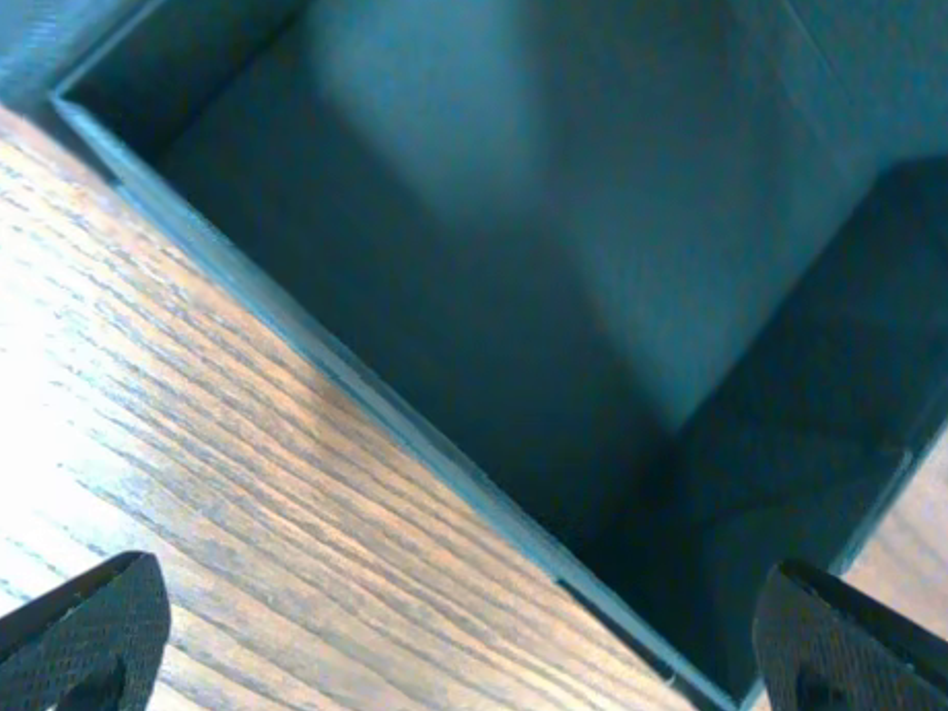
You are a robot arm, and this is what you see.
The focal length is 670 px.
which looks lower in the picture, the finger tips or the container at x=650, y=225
In the picture, the finger tips appear lower than the container at x=650, y=225.
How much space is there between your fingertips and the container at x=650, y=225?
160 mm, roughly.
